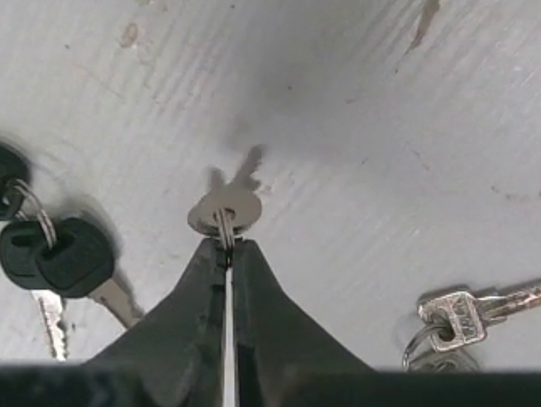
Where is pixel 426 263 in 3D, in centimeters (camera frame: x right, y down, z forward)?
(4.3, 1.7, 18.6)

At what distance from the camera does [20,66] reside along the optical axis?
0.17 meters

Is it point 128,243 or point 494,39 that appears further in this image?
point 128,243

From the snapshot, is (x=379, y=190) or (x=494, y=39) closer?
(x=494, y=39)

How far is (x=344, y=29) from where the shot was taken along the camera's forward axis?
0.515ft

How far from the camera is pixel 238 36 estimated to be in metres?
0.16

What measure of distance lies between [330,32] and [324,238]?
0.191ft

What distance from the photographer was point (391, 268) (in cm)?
18.8

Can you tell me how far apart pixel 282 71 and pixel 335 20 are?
18 mm

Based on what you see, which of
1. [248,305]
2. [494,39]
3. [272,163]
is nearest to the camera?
[248,305]

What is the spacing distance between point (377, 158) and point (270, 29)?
4.4 centimetres

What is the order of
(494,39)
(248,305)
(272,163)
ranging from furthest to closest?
(272,163) > (494,39) > (248,305)

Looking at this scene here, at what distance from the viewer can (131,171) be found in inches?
7.10

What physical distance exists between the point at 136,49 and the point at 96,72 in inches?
0.52

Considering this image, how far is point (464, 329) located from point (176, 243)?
0.284 feet

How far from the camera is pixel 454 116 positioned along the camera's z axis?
16.5 centimetres

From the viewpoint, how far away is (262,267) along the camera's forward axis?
4.88 inches

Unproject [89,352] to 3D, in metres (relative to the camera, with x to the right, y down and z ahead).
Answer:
(-0.060, 0.049, 0.214)

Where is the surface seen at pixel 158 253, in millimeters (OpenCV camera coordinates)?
(-33, 15, 193)

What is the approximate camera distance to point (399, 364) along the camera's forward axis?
0.670 feet

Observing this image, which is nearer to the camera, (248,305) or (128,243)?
(248,305)

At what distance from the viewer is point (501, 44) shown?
6.13 inches

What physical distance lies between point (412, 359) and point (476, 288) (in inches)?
1.22
